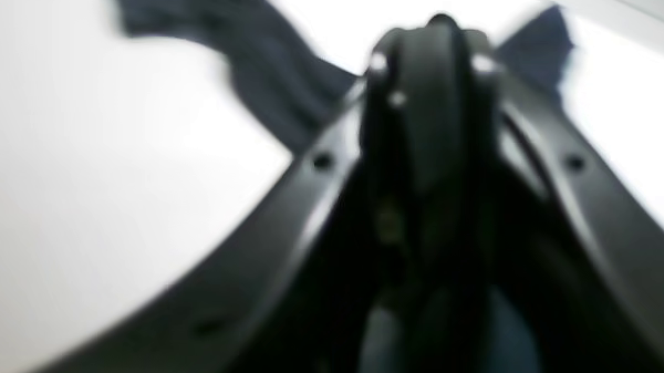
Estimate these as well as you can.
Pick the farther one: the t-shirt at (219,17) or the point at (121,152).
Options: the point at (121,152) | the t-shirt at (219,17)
the t-shirt at (219,17)
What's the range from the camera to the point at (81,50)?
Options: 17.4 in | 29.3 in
17.4 in
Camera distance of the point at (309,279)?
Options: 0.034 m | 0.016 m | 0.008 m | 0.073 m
0.073 m
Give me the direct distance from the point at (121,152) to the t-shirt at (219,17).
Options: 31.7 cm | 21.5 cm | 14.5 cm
14.5 cm
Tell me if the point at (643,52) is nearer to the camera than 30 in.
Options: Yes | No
Yes
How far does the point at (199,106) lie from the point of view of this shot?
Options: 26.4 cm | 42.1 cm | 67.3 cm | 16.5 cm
42.1 cm
